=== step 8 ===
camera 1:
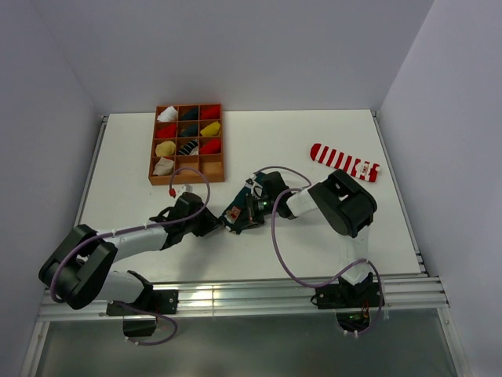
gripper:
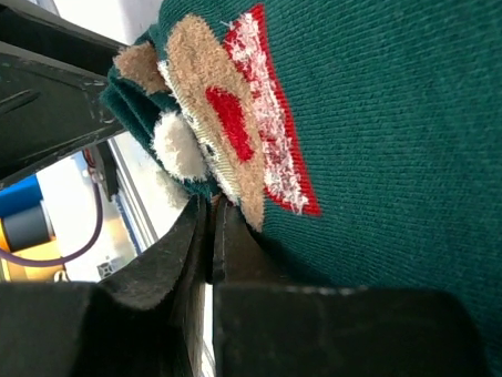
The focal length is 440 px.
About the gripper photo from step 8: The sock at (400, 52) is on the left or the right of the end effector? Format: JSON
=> {"answer": "right"}
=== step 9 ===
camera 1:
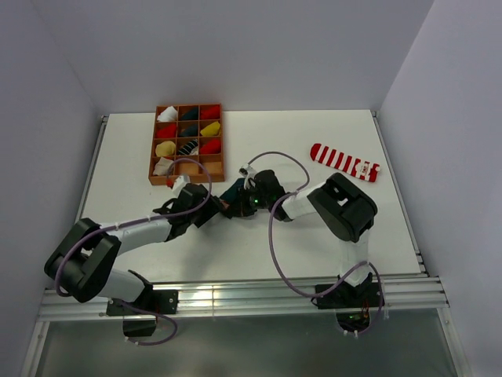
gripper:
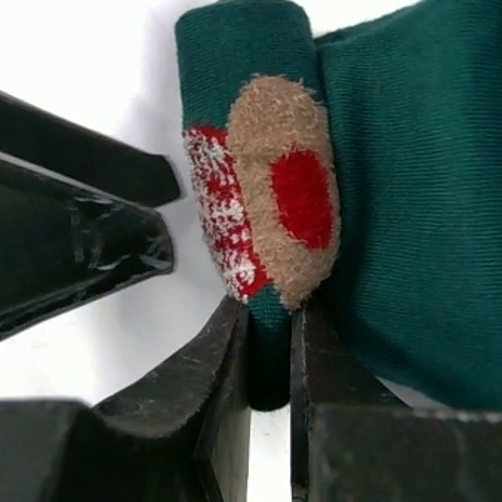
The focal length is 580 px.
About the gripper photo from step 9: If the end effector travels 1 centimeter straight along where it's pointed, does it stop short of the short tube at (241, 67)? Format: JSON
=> {"answer": true}
